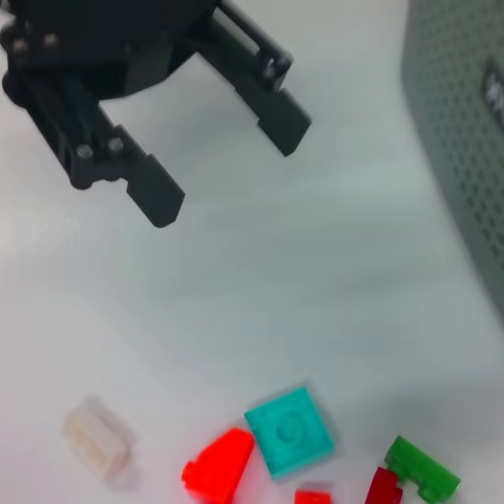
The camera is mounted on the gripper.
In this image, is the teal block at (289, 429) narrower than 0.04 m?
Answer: Yes
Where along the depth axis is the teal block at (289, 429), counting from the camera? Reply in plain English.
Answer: From the lens, the teal block at (289, 429) is about 0.286 m away.
